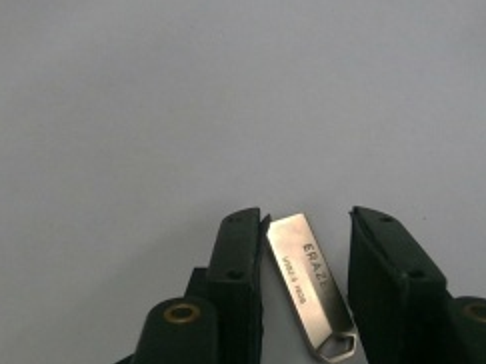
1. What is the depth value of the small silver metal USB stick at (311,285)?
approx. 11 centimeters
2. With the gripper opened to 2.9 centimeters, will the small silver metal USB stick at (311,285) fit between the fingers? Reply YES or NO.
YES
